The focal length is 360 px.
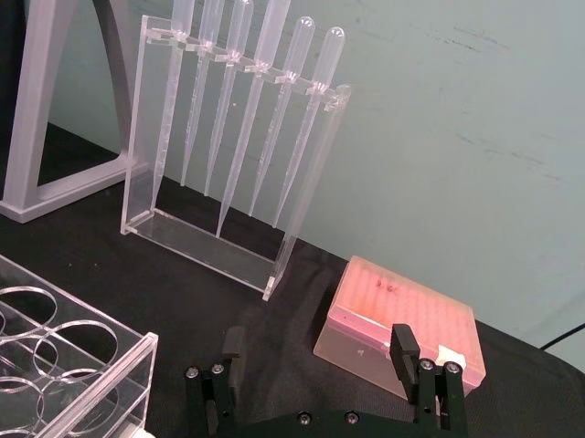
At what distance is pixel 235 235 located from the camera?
0.392m

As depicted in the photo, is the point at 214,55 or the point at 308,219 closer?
the point at 214,55

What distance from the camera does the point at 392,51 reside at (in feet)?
1.878

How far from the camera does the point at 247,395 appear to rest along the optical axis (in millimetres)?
244

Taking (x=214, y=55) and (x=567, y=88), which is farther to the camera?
(x=567, y=88)

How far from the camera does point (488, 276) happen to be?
0.681m

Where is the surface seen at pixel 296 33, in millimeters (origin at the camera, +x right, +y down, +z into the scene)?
(3, -129, 247)

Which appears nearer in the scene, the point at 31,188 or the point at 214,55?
the point at 214,55

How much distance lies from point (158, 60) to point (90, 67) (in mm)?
649

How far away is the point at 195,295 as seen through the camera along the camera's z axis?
0.305 metres

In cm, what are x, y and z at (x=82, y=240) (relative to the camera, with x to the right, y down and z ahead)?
(-18.7, 1.9, 32.0)

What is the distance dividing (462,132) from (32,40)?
22.56 inches

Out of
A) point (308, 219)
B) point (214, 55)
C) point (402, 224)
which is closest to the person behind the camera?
point (214, 55)

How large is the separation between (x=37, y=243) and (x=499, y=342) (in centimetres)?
45.4

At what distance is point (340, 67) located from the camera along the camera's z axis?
608mm

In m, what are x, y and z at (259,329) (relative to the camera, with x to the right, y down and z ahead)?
(-0.027, 0.090, 0.295)

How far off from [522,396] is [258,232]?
0.985 feet

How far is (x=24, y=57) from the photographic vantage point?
27.1 centimetres

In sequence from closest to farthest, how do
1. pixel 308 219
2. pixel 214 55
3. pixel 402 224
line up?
1. pixel 214 55
2. pixel 402 224
3. pixel 308 219

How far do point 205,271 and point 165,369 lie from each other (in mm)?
104

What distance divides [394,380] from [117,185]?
345 millimetres

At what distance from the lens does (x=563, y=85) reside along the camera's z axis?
1.701ft

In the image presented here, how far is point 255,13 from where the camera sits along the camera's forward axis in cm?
62.1
